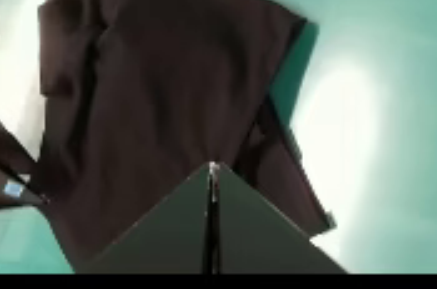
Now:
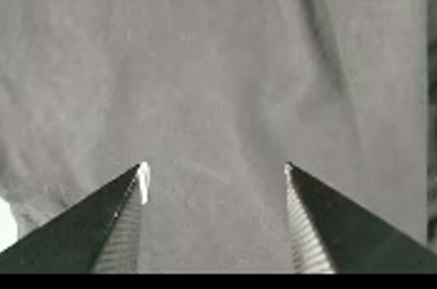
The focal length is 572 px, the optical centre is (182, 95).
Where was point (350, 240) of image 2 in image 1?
on the gripper
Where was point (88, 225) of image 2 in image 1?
on the gripper
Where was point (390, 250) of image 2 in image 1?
on the gripper
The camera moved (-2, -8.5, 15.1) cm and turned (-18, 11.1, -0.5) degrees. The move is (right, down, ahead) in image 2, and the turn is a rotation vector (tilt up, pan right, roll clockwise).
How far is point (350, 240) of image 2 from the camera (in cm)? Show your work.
In image 1: it moves with the camera, so can't triangulate
Depth by eye ≈ 12.1 cm
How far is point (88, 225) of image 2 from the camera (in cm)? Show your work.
In image 1: it moves with the camera, so can't triangulate
Depth by eye ≈ 12.3 cm
